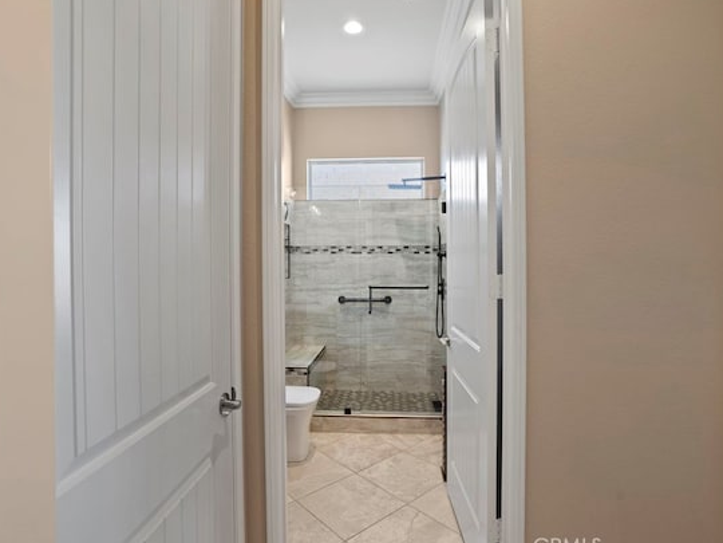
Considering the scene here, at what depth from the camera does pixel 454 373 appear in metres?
2.01

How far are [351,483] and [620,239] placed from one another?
1.93m

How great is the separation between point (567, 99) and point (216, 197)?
1.10 m

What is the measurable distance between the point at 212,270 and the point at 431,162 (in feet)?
10.3

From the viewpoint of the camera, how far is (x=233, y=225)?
4.05ft

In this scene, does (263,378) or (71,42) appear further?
(263,378)

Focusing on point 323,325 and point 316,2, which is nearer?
point 316,2

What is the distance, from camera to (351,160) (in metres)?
3.96

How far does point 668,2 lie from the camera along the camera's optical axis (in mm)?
1258

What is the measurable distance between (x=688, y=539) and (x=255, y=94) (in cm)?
197

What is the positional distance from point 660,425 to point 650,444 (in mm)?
68

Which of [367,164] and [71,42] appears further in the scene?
[367,164]

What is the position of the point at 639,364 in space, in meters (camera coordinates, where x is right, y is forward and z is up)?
(0.88, 1.27, -0.29)

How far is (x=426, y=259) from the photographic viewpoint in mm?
3807

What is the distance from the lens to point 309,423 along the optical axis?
2.87 m

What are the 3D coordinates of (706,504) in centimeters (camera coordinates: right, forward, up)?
(108, 126, -73)

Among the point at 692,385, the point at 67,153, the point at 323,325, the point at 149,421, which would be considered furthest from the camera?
the point at 323,325

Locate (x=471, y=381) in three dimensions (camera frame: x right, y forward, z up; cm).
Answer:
(44, 163, -44)

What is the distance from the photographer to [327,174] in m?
4.04

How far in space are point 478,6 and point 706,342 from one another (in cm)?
139

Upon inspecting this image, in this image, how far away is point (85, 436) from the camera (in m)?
0.64

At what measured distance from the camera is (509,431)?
50.3 inches

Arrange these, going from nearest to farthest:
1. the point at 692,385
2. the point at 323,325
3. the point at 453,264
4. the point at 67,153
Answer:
the point at 67,153
the point at 692,385
the point at 453,264
the point at 323,325
